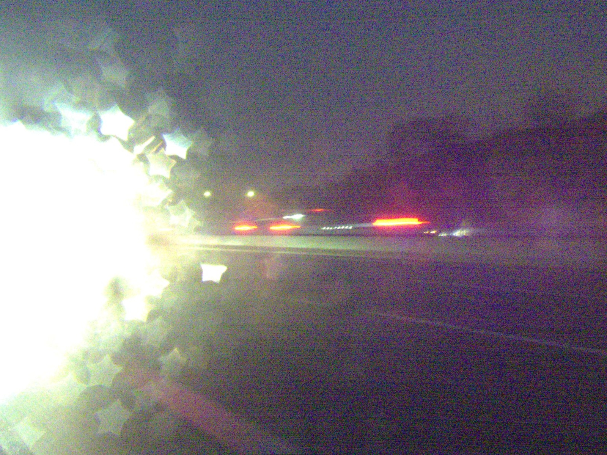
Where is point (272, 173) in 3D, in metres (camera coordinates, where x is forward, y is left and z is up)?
(2.11, 0.18, 0.29)

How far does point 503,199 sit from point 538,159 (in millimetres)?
9079

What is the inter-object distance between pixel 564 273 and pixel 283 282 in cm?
784

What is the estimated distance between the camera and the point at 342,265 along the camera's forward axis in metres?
14.0

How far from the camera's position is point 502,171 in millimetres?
43132

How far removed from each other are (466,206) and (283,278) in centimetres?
4003

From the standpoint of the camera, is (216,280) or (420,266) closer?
(216,280)

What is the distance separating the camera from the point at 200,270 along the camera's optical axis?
13557 mm

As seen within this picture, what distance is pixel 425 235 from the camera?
16889 millimetres

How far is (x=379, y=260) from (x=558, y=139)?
38.3 metres

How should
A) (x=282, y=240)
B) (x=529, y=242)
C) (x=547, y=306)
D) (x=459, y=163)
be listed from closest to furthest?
(x=547, y=306) < (x=529, y=242) < (x=282, y=240) < (x=459, y=163)

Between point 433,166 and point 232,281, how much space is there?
56.0 meters

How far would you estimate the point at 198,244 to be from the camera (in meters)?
26.5

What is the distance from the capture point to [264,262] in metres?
16.2

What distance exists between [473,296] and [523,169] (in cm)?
3901

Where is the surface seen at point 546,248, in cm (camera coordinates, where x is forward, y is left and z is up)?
(1242, -774, -65)

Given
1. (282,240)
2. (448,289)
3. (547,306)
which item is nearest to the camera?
(547,306)

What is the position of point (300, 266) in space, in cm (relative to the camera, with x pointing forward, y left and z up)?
(1383, 14, -139)

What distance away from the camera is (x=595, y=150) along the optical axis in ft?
133

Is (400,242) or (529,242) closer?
(529,242)

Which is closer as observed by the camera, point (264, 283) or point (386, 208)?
point (264, 283)

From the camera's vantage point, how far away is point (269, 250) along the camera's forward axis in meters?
21.1

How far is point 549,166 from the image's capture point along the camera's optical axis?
39640 millimetres
